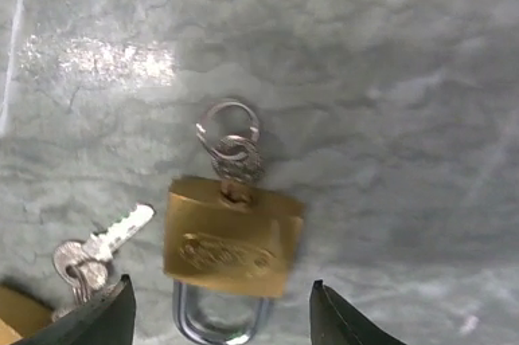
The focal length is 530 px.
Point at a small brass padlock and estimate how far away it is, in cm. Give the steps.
Position in the image: (233, 231)
Edge pixels: (166, 216), (300, 233)
Size in the image = sqrt((300 - 166)**2 + (233 - 216)**2) = 135 px
Real size ~ 3.8 cm
Distance from the camera = focal length * real size / size in the image = 530 * 3.8 / 135 = 14.9 cm
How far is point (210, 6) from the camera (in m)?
0.120
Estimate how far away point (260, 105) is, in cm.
13.4
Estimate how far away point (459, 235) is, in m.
0.149
